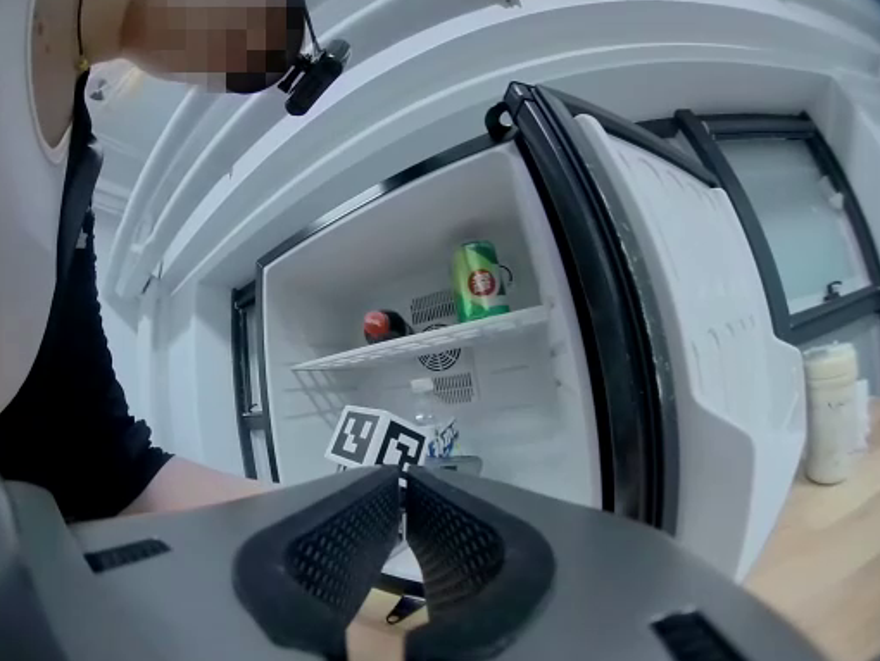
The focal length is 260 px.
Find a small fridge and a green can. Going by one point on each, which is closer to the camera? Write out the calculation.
Small fridge: pixel (634, 385), depth ~ 12.3 cm
Green can: pixel (477, 271), depth ~ 29.7 cm
Comparison: 12.3 < 29.7
Closer to the camera: small fridge
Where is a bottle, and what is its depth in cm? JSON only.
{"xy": [380, 323], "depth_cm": 31.4}
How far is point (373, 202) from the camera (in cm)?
27.3
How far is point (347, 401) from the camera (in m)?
0.461
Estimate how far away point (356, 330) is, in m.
0.508
